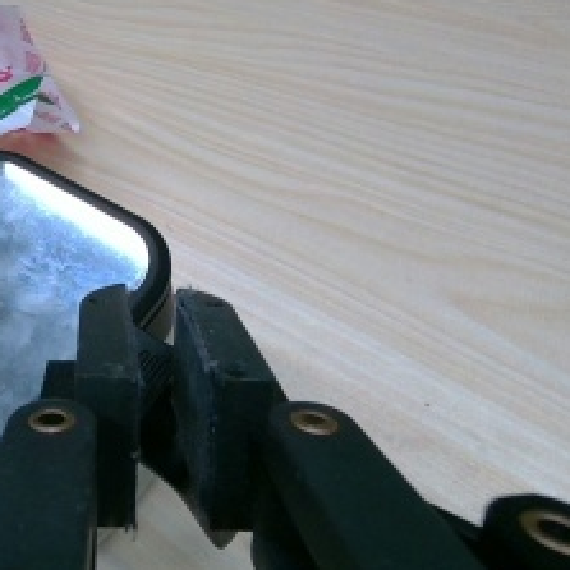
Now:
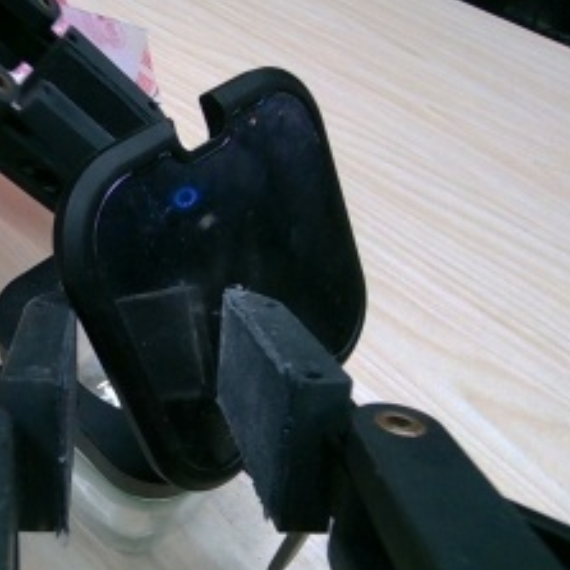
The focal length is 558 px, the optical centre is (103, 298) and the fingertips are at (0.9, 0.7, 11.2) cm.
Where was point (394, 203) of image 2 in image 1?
[352, 109]
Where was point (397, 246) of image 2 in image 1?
[358, 155]
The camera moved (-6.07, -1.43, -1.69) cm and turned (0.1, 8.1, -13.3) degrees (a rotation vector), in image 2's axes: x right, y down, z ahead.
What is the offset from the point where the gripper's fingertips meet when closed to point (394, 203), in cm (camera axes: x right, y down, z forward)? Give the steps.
In image 1: (352, 109)
Lens distortion: small
With the camera's turn undone = (352, 109) rotated by (-0.1, -8.1, 13.3) degrees = (297, 170)
Parallax in x = 297 − 394 = -97 px
Pixels from centre = 297 − 103 = 194 px
Depth = (focal length × move right − pixels from centre × move ahead) / parallax = (558 × (-6.07) − 194 × (-1.69)) / (-97) = (-3387.06 − (-327.86)) / (-97) = -3059.2 / (-97) = 31.5 cm
Right of the camera ≈ 16.6 cm
Down from the camera ≈ -5.4 cm
Offset = (right, down, depth) − fingertips = (16.6, -5.4, 31.5) − (0.9, 0.7, 11.2) = (15.7, -6.1, 20.3) cm
Between the fingers? no
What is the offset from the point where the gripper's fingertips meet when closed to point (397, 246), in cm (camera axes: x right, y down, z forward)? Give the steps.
In image 1: (358, 155)
Lens distortion: small
With the camera's turn undone = (358, 155) rotated by (-0.1, -8.1, 13.3) degrees = (292, 214)
Parallax in x = 292 − 397 = -105 px
Pixels from centre = 292 − 103 = 189 px
Depth = (focal length × move right − pixels from centre × move ahead) / parallax = (558 × (-6.07) − 189 × (-1.69)) / (-105) = (-3387.06 − (-319.41)) / (-105) = -3067.65 / (-105) = 29.2 cm
Right of the camera = (x − centre x) × depth / focal length = (397 − 103) × 29.2 / 558 = 15.4 cm
Down from the camera = (y − centre y) × depth / focal length = (246 − 298) × 29.2 / 558 = -2.7 cm
Offset = (right, down, depth) − fingertips = (15.4, -2.7, 29.2) − (0.9, 0.7, 11.2) = (14.5, -3.4, 18.0) cm
Between the fingers? no
